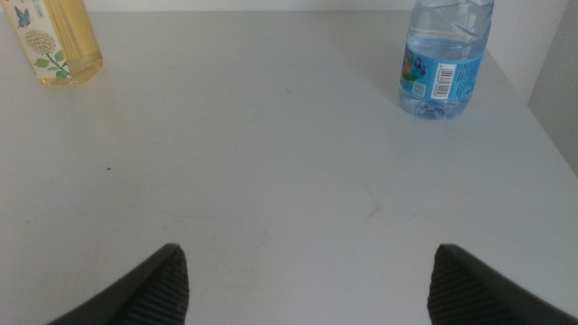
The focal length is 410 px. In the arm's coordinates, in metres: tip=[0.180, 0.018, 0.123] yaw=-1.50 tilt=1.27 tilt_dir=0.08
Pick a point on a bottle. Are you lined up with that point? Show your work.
Bottle: at (448, 32)
Spot straight below the gripper: below the image
Gap right in the image: about 0.115 m
Gap up in the image: about 0.240 m
Image right, in the arm's axes = (cos(yaw), sin(yaw)) = (cos(-1.50), sin(-1.50)) = (0.071, -0.997)
Image up, in the arm's axes = (-sin(yaw), cos(yaw)) = (0.997, 0.071)
Move = gap right * image right + gap up * image up = 0.115 * (0.071, -0.997) + 0.240 * (0.997, 0.071) = (0.247, -0.098) m
New position = tip + move = (0.180, 0.018) + (0.247, -0.098) = (0.427, -0.080) m
Distance to move = sqrt(0.247^2 + (-0.098)^2) = 0.266 m
Lined up (within 0.02 m)? 0.266 >= 0.02, so no
